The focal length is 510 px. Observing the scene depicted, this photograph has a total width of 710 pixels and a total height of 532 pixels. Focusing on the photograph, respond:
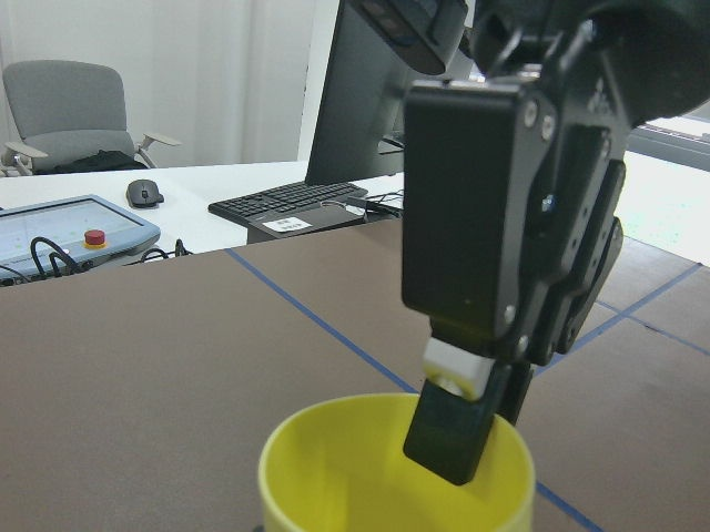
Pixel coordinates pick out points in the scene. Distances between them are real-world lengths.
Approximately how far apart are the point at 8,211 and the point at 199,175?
1.541ft

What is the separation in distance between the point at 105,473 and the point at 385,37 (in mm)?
330

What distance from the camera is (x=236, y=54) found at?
86.95 inches

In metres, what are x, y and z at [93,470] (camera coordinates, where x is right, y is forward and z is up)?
(-0.180, 0.353, -0.139)

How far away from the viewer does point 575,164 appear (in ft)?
0.466

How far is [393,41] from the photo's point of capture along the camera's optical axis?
0.693 feet

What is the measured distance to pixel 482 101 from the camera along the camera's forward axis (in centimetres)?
11.4

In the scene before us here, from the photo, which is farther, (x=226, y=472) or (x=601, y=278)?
(x=226, y=472)

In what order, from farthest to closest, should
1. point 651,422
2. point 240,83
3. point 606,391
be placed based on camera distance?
1. point 240,83
2. point 606,391
3. point 651,422

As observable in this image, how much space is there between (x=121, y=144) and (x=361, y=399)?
2.070 metres

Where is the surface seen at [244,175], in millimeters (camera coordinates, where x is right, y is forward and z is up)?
(-280, 1305, 235)

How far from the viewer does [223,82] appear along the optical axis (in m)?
2.288

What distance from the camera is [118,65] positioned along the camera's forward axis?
6.996 ft

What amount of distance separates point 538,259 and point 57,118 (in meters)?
2.016

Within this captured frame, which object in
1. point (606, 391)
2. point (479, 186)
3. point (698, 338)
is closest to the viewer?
point (479, 186)

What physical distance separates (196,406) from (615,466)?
14.13 inches

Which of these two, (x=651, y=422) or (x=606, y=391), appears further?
(x=606, y=391)

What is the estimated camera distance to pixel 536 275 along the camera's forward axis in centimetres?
14.9

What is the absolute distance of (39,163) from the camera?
5.654 feet

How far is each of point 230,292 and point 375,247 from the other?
0.871ft

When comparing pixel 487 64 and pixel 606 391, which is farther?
pixel 606 391

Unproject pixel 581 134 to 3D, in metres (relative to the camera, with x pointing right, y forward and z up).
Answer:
(0.063, 0.142, 0.037)

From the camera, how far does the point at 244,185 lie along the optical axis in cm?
124.1
